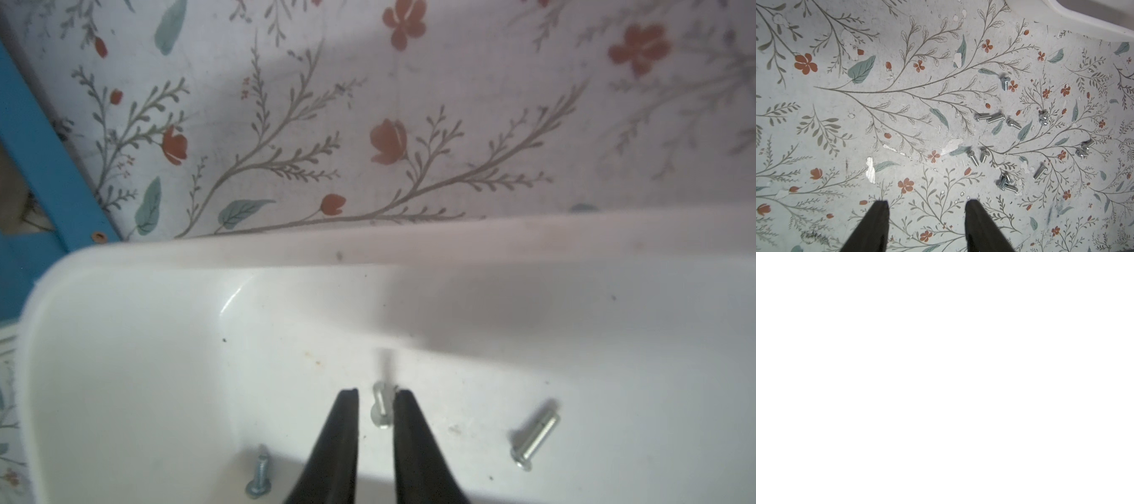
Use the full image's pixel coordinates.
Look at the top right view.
fingers to the box at pixel (1113, 12) forward along the approach axis (centimetres): 22.7
lateral move to align with the box at pixel (1113, 12) (centimetres): 25.4 right
vertical error from the gripper axis to the box at pixel (1113, 12), wrist view (centimetres): 7.2 up
